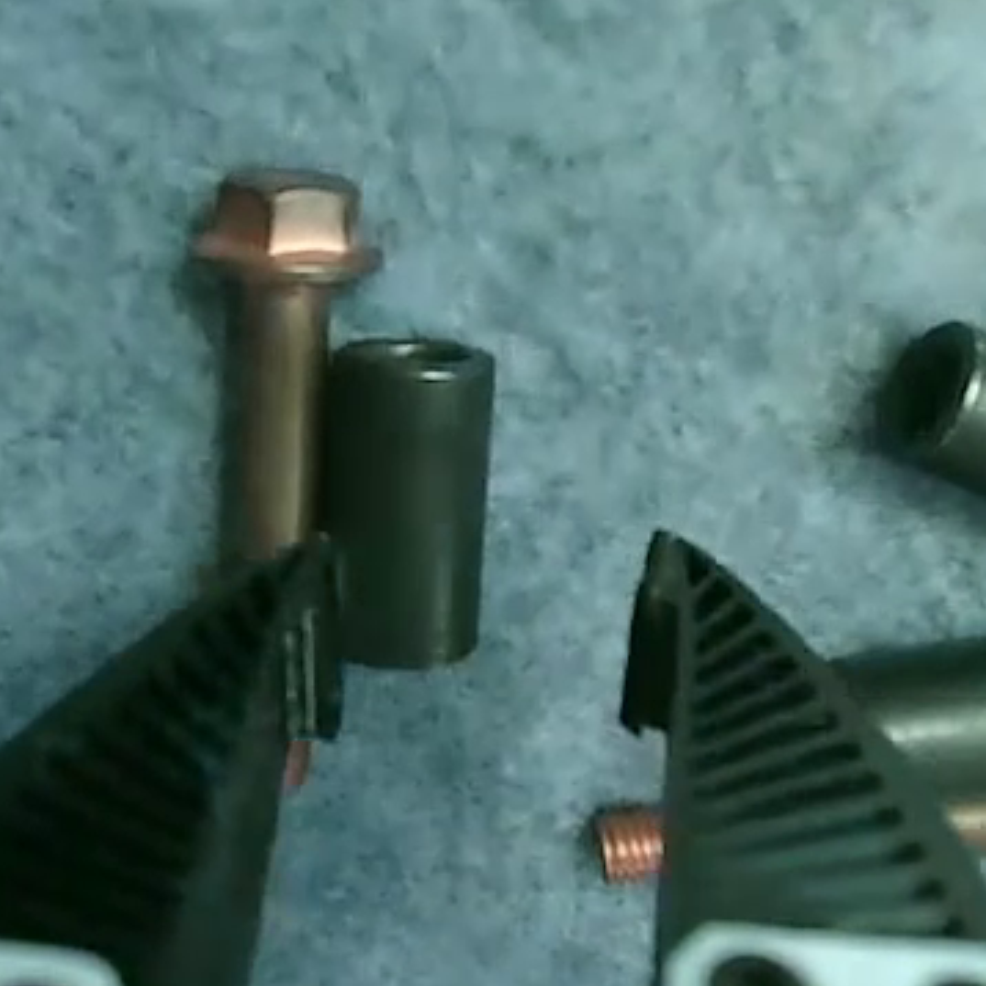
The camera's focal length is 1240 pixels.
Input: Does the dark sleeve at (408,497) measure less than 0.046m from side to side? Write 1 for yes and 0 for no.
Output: 1
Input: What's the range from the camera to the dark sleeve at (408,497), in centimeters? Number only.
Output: 13.4
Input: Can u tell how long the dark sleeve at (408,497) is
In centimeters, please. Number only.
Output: 3.7
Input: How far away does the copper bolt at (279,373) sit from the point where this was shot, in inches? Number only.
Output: 5.4
